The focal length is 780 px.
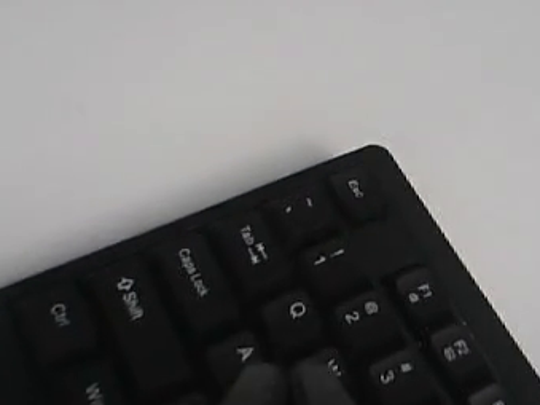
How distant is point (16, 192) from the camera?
24.5cm

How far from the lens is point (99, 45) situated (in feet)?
0.916

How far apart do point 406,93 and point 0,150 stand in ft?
0.471

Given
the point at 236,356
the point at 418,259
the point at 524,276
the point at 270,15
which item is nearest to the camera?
the point at 236,356

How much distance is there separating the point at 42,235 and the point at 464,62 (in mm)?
170

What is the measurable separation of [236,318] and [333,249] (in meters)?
0.036

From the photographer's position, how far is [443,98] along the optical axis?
0.294m

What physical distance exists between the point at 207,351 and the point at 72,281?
1.69 inches

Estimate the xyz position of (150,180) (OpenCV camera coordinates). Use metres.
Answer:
(-0.039, -0.007, 0.255)

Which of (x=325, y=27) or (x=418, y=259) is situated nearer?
(x=418, y=259)

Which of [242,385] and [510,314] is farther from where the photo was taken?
[510,314]

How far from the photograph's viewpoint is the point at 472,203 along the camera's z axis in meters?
0.272

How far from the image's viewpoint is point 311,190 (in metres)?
0.239

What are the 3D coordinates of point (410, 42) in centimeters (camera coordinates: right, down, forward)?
(5.4, -6.1, 30.5)

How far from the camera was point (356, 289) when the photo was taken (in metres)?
0.224

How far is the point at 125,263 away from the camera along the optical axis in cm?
21.9

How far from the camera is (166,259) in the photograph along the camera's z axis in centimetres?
22.1

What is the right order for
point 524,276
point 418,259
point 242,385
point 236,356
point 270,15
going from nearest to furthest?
point 242,385 < point 236,356 < point 418,259 < point 524,276 < point 270,15

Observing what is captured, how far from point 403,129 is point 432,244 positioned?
6.0 centimetres

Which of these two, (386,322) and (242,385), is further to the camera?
(386,322)

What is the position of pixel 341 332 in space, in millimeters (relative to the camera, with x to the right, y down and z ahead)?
(20, 36, 216)

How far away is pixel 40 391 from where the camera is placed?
0.660 feet

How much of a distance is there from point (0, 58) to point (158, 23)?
0.056 metres
